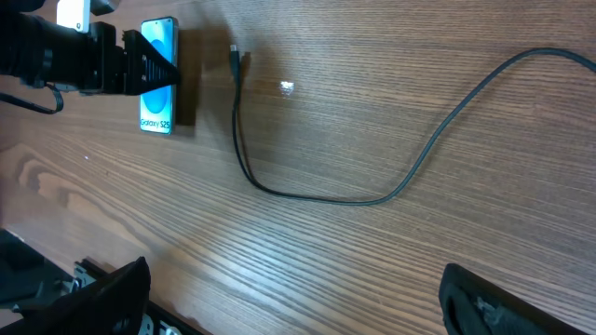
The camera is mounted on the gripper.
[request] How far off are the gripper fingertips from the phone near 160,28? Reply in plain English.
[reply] The gap between the jaw tips and the phone near 160,28 is about 38.8 cm.
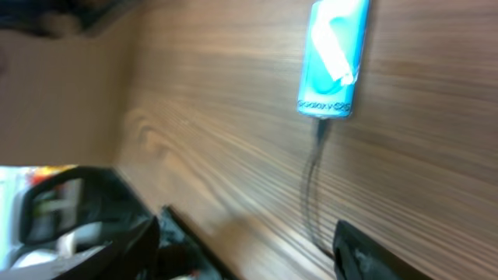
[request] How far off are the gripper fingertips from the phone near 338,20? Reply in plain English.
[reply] The gap between the jaw tips and the phone near 338,20 is about 29.1 cm.
